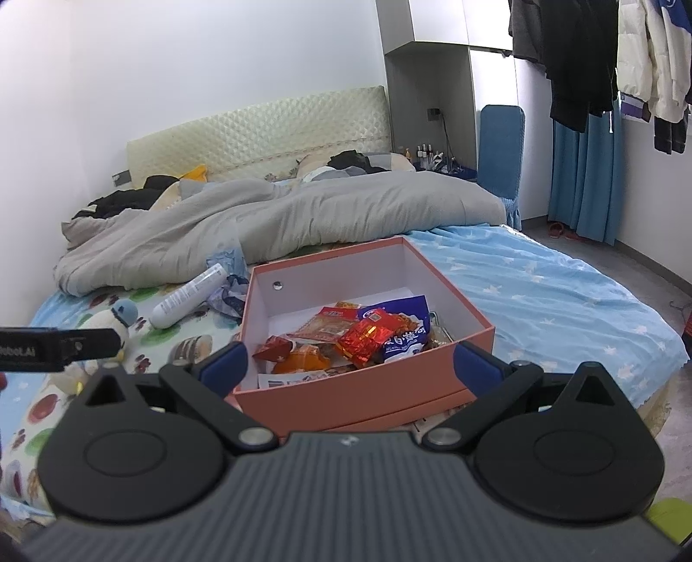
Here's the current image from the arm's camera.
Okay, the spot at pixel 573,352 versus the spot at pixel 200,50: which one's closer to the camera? the spot at pixel 573,352
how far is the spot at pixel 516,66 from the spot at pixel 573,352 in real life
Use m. around 2.01m
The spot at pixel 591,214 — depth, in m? around 1.74m
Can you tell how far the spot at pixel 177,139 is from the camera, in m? around 1.77m
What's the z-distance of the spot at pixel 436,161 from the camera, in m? around 2.07m
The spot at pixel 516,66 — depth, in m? around 1.60m
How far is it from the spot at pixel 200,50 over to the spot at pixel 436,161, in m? around 1.82m
